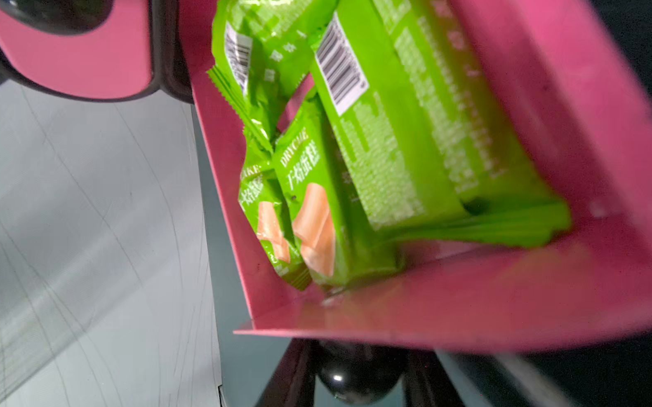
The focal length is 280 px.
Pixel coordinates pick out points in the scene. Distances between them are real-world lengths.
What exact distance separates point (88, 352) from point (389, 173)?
656mm

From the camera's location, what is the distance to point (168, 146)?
0.521m

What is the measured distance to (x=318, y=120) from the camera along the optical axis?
0.087 m

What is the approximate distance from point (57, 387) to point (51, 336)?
8.2 centimetres

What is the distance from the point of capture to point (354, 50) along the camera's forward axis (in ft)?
0.227

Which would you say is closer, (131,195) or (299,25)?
(299,25)

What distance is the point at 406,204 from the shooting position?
6.7 cm

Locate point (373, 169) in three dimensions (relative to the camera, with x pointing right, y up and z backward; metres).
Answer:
(0.013, 0.008, -0.071)

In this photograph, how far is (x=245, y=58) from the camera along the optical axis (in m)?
0.097

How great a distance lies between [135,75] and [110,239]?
1.532 ft

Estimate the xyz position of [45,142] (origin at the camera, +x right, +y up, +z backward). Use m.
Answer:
(-0.419, 0.087, -0.452)

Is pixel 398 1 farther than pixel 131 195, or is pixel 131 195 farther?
pixel 131 195

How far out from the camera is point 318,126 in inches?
3.40

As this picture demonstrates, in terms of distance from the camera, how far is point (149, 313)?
1.808 ft

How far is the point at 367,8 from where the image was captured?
2.56 inches

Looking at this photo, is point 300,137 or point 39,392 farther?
point 39,392

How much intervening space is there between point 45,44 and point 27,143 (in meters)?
0.466

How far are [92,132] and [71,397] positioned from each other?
41.1cm

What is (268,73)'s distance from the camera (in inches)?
3.98

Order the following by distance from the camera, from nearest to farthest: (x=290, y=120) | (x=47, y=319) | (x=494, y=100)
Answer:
1. (x=494, y=100)
2. (x=290, y=120)
3. (x=47, y=319)

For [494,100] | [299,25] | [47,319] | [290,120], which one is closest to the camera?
[494,100]

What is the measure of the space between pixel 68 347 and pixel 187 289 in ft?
0.586

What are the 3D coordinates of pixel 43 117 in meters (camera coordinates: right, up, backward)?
(-0.418, 0.121, -0.446)
